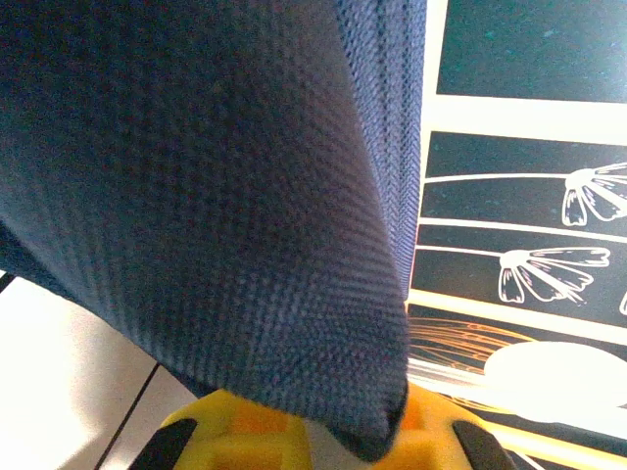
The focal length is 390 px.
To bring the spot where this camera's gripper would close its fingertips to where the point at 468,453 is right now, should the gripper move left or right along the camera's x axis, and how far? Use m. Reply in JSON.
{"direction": "right", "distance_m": 0.021}

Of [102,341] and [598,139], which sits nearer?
[102,341]

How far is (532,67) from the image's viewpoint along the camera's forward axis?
36.1 cm

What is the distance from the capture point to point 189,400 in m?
0.239

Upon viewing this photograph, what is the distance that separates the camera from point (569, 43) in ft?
1.113

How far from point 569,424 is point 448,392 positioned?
0.752 ft

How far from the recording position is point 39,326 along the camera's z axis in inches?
5.29

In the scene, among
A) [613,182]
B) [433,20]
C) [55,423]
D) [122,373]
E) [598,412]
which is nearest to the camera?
[55,423]

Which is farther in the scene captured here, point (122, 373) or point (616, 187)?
point (616, 187)

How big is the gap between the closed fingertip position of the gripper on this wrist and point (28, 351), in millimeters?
106

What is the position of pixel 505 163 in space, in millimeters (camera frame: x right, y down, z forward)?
(221, -85, 441)

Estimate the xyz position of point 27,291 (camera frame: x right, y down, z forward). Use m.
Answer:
(-0.095, 0.018, 0.128)

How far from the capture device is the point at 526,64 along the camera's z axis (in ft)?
1.183

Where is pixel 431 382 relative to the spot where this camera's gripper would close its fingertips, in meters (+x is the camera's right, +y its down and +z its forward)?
(0.255, 0.276, 0.730)

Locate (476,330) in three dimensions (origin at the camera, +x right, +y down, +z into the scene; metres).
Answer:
(0.296, 0.167, 0.692)

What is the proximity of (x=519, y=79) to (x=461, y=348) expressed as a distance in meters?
0.532

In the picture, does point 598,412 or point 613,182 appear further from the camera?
point 598,412

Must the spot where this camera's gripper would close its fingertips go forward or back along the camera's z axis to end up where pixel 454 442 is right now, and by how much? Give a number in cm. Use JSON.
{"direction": "back", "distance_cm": 3.6}

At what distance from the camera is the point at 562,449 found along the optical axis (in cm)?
72.7

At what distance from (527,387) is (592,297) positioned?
1.052 ft

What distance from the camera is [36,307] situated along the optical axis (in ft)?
0.434

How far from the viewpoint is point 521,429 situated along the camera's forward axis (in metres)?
0.760

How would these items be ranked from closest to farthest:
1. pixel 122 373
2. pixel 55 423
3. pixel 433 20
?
pixel 55 423, pixel 122 373, pixel 433 20

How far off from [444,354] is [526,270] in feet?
0.999

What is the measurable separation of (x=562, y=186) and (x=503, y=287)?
203 mm

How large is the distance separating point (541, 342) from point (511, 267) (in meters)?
0.203

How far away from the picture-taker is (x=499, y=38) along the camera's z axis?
353 mm
